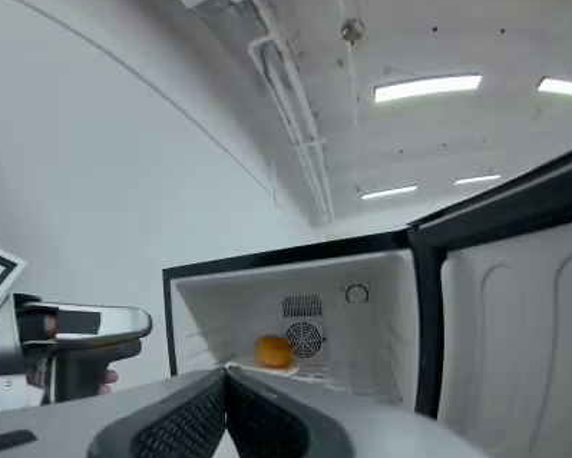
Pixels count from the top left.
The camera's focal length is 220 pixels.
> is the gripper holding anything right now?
No, nothing visible
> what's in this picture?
A wrist or gripper camera view of an open mini fridge with a round orange item on a white plate inside, in a white room with ceiling lights.
> Given 200 millimetres, is the food at x=271, y=352 nearer the camera than that? True or false?
False.
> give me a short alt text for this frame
Gripper in front of an open small fridge with an orange item inside.
